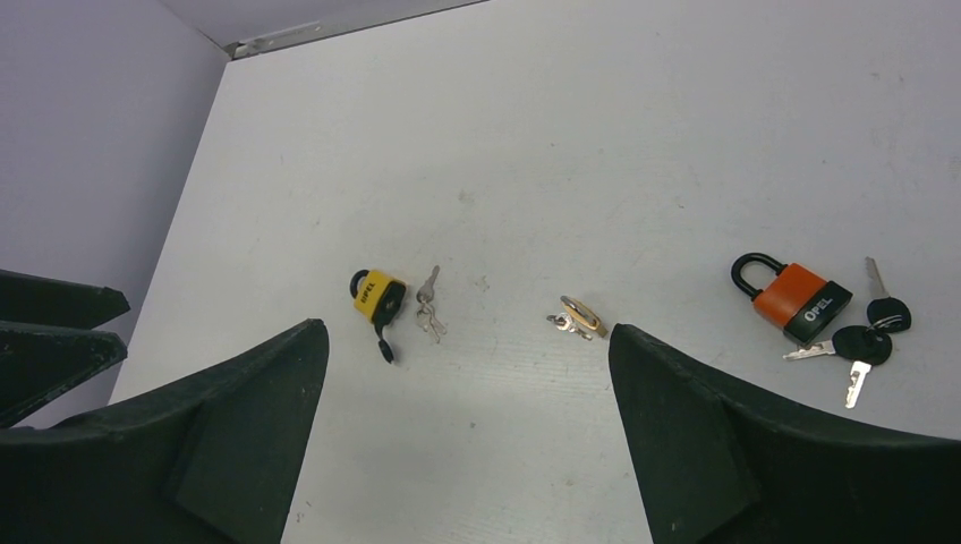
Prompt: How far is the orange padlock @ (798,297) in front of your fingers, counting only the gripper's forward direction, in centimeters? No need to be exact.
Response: 12 cm

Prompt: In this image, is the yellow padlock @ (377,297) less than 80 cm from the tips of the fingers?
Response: Yep

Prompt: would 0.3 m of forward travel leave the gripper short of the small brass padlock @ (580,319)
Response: Nope

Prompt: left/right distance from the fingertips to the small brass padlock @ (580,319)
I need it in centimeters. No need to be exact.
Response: Right by 9 cm

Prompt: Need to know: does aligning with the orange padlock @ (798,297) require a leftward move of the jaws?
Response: Nope

